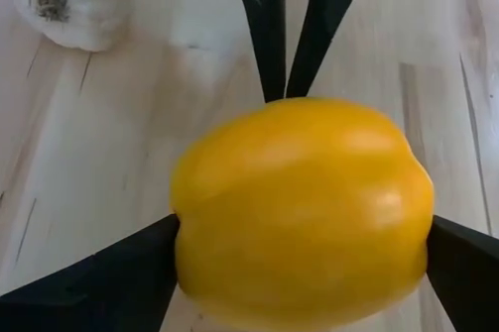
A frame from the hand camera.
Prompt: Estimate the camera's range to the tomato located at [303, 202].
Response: About 8.3 centimeters from the camera.

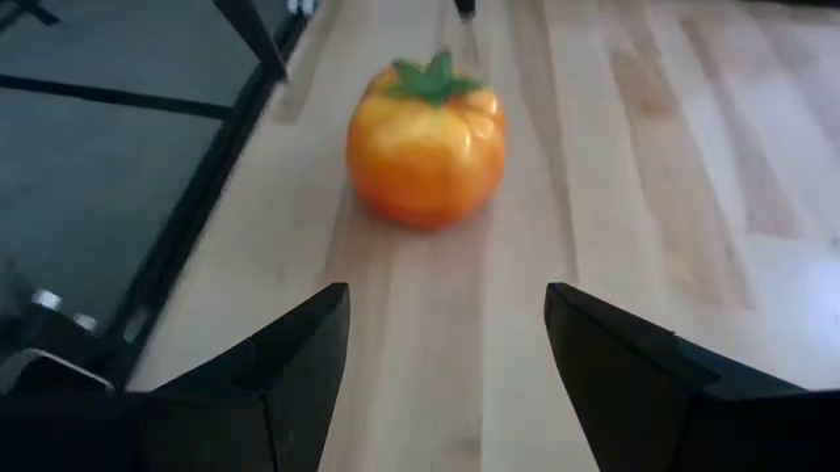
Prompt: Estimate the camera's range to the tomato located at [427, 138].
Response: About 17.7 centimeters from the camera.

